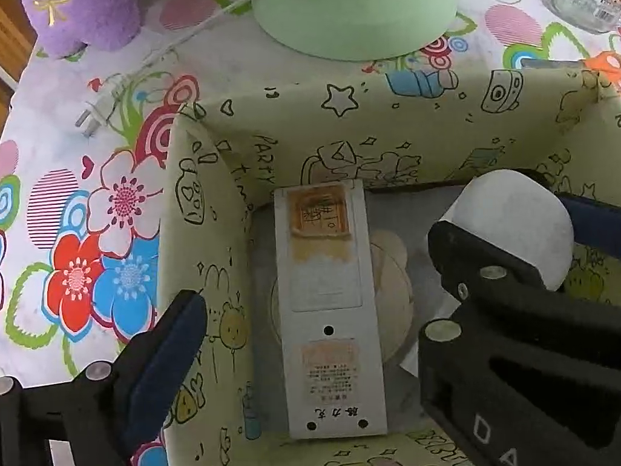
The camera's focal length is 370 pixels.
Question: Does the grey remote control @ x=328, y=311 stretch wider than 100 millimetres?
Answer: no

